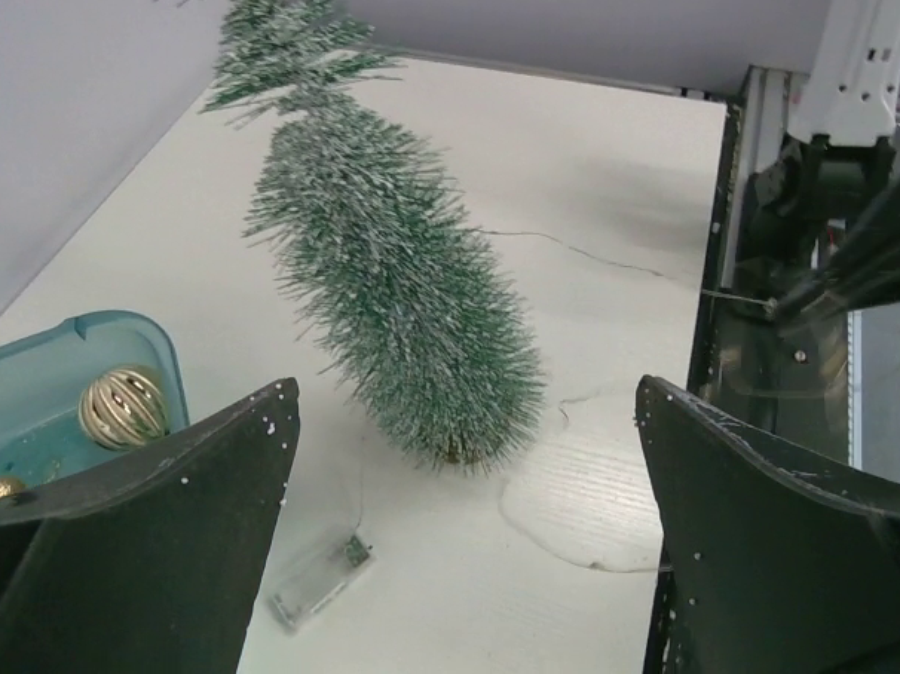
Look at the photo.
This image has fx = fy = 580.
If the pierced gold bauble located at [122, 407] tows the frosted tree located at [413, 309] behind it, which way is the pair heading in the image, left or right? left
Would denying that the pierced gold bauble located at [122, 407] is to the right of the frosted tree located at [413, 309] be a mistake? no
